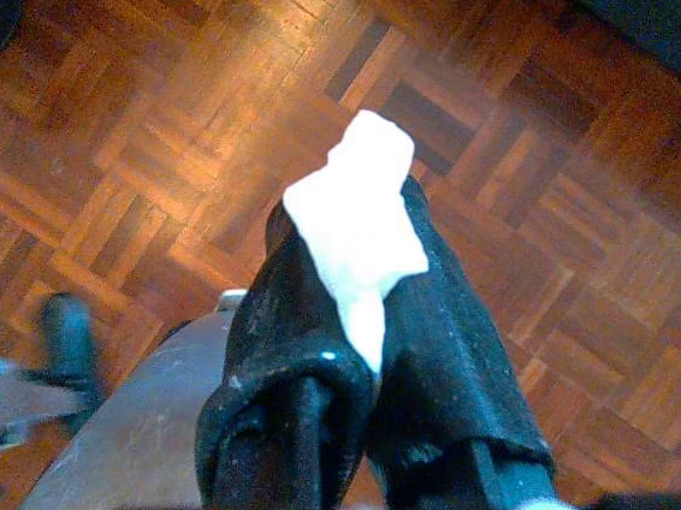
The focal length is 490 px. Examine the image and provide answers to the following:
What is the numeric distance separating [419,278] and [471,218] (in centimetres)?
66.2

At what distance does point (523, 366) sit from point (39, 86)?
2.574ft

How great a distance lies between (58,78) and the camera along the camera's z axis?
63.7cm

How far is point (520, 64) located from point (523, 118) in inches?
2.97

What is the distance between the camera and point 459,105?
0.679 meters

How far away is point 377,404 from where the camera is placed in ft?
0.202

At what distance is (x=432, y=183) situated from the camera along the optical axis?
0.688 metres

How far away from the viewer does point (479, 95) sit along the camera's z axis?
0.681 m

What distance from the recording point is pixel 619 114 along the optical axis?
70.4cm

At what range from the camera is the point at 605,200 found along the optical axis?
28.20 inches

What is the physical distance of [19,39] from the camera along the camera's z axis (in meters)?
0.629

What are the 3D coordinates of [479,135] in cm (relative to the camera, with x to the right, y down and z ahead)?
(19.7, -17.1, 68.7)

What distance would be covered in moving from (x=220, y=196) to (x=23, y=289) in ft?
0.959

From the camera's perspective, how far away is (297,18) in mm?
648

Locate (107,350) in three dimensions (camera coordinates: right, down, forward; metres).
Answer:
(-0.320, 0.131, 0.659)

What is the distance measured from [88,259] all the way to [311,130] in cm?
35.0

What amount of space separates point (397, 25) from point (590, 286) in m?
0.472

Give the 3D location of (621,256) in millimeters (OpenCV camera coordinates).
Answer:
(420, 3, 727)
